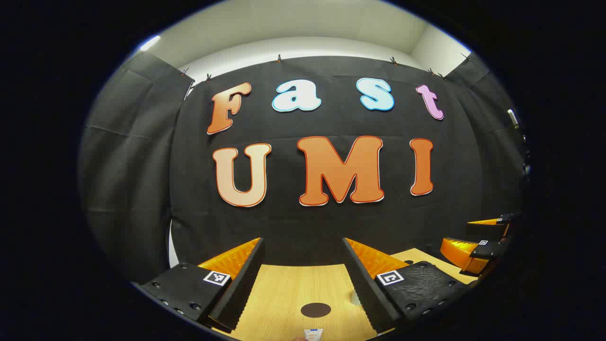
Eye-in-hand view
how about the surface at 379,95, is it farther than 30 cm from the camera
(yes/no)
Yes
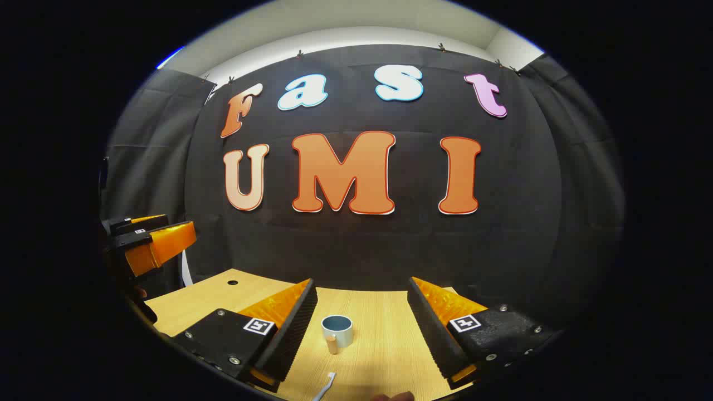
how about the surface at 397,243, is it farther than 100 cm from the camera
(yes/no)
No
